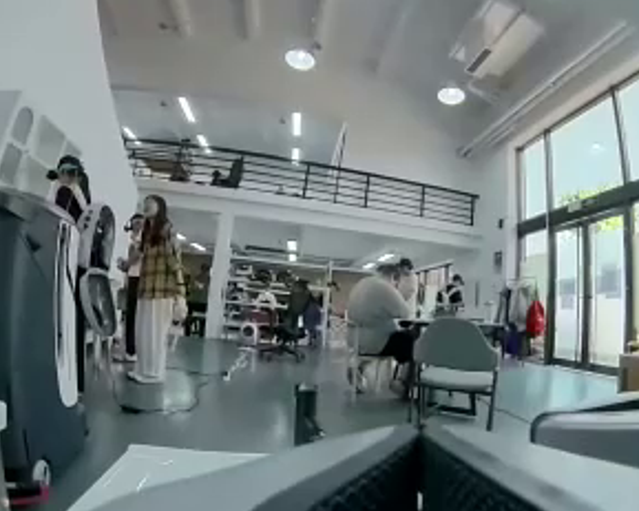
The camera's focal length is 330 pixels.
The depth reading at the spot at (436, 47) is 16.7 ft.
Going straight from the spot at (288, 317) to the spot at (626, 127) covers 18.6 ft.
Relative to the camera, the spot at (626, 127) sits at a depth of 10.9 ft.
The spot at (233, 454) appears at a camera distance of 2.1 ft.
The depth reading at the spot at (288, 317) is 15.3 ft.
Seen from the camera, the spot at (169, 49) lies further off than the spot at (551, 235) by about 4.3 ft.
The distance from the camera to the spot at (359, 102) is 20.7 ft.
